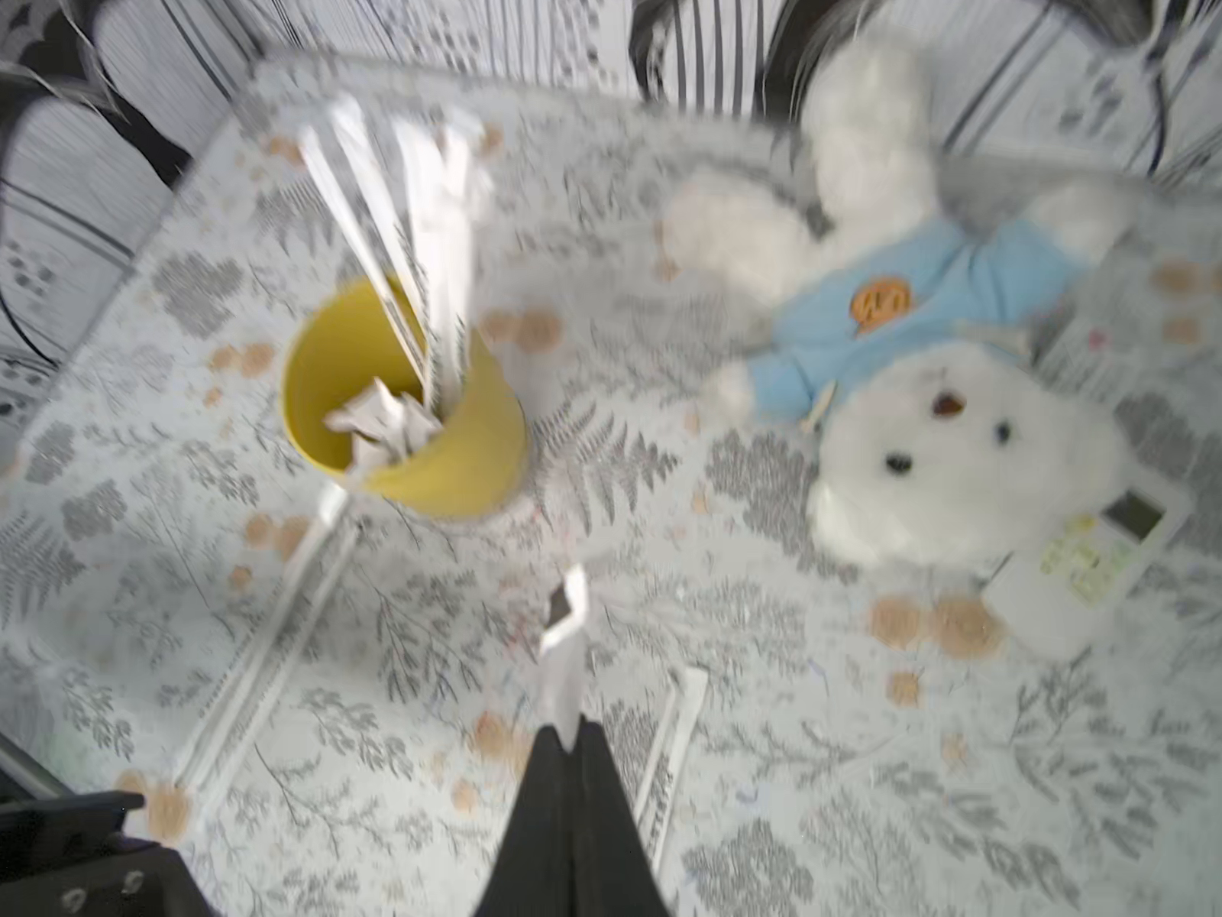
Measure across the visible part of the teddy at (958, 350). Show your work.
Physical span: about 25.3 cm
Endpoints: (813, 167), (1086, 511)
Apparent span = sqrt((1086 - 813)^2 + (511 - 167)^2) = 439 px
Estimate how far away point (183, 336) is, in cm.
52.3
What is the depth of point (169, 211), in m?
0.58
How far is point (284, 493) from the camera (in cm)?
44.9
